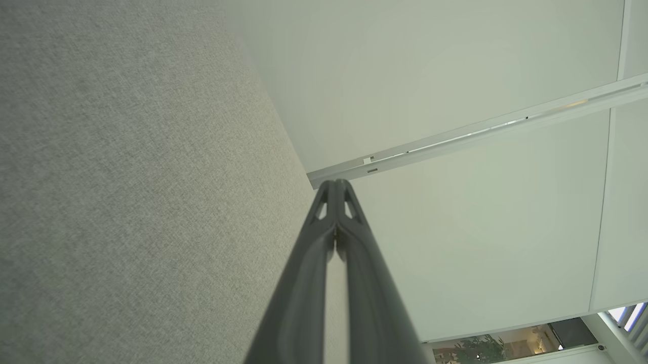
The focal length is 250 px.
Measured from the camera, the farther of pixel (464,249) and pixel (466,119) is pixel (464,249).
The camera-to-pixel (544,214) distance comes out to 71.5 cm.
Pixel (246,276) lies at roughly 23.8 cm from the camera.
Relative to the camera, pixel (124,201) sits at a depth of 15.6 cm.
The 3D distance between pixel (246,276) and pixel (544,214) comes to 87.5 cm.
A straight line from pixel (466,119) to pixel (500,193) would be 25.7 cm long.
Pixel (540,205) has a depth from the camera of 70.1 cm.
